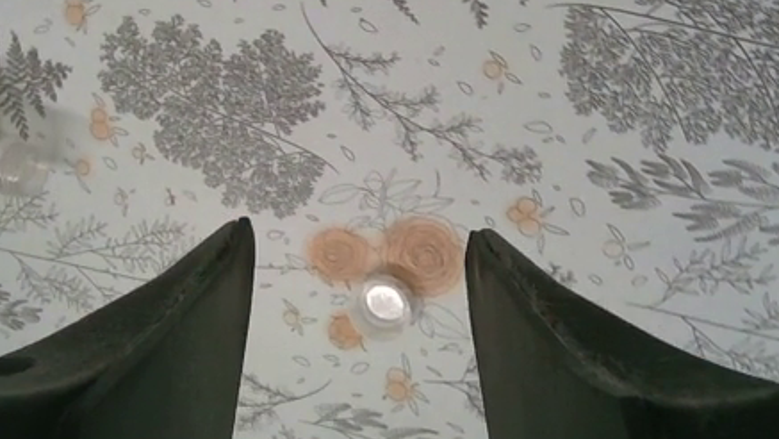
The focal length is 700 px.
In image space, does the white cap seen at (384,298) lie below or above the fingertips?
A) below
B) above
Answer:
A) below
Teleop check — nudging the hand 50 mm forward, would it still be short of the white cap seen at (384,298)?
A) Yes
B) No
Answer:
A) Yes
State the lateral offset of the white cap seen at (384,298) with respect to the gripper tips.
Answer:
9 mm to the right
